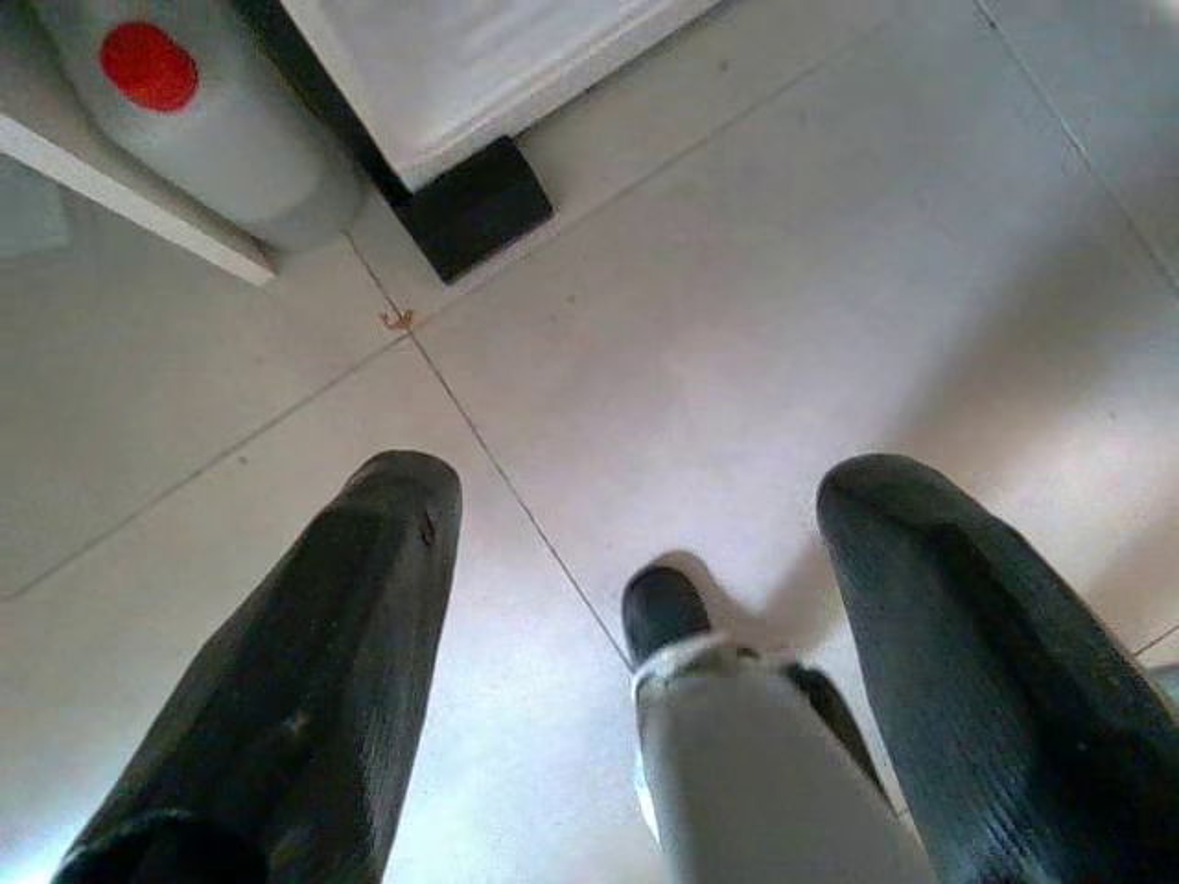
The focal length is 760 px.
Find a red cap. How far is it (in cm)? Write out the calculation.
Pixel: (183, 96)
Endpoints: (124, 96), (173, 39)
Size in pixels = sqrt((173 - 124)^2 + (96 - 39)^2) = 75 px
Real size ≈ 4.2 cm
Depth = focal length * real size / size in pixels = 760 * 4.2 / 75 = 42.6 cm
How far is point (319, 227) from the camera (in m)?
0.640
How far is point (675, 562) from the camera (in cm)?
64.2
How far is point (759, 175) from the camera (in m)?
0.663
